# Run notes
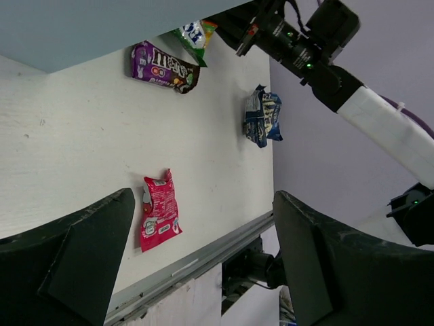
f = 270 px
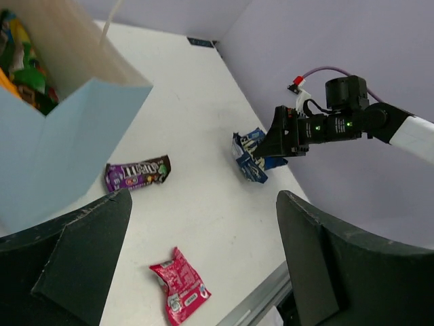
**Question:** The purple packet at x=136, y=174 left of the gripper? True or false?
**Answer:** True.

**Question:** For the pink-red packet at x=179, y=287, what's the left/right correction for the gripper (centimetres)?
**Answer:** left: 4.6

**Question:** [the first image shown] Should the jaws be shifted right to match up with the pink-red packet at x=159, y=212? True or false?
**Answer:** False.

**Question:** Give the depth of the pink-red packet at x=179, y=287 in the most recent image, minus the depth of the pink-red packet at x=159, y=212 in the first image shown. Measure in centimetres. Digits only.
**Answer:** 6.1

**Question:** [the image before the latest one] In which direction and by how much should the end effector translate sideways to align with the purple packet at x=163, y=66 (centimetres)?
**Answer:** left: 6.4

